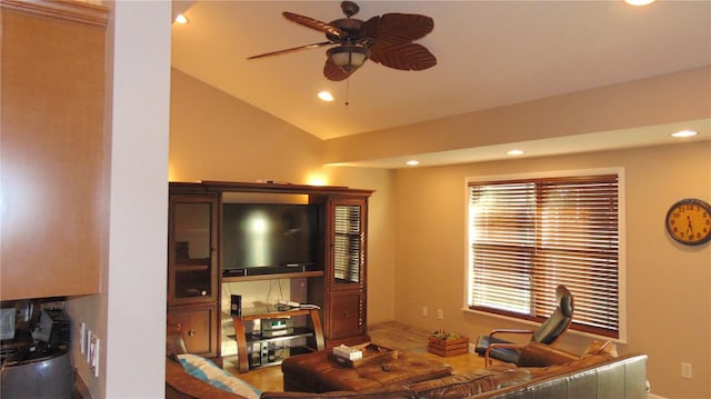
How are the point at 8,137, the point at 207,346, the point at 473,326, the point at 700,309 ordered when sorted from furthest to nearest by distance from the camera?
the point at 473,326
the point at 207,346
the point at 700,309
the point at 8,137

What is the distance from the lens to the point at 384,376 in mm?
3699

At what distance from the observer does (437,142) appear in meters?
4.87

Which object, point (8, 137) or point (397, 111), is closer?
point (8, 137)

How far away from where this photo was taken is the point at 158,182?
150cm

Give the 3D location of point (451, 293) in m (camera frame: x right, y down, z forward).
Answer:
(1.21, 1.19, 6.20)

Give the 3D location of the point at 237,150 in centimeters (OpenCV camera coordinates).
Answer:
(-136, -56, 565)

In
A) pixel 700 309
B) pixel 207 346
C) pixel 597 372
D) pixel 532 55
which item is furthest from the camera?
pixel 207 346

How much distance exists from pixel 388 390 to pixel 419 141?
3101 millimetres

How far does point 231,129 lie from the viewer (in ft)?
18.4

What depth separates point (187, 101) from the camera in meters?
5.29

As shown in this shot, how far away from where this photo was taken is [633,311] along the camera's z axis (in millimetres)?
4488

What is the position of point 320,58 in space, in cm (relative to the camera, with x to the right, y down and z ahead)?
(-30, -120, 419)

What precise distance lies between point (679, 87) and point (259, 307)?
4.49 metres

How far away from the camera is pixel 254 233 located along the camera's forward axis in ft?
17.6

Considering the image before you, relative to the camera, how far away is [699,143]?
4070mm

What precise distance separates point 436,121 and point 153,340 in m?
3.84

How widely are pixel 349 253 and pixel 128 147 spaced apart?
4.59 meters

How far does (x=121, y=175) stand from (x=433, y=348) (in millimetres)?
4879

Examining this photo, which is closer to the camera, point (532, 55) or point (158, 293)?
point (158, 293)

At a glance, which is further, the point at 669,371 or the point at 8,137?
the point at 669,371

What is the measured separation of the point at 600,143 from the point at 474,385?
2.69 metres

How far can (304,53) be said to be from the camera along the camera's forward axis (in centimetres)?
416
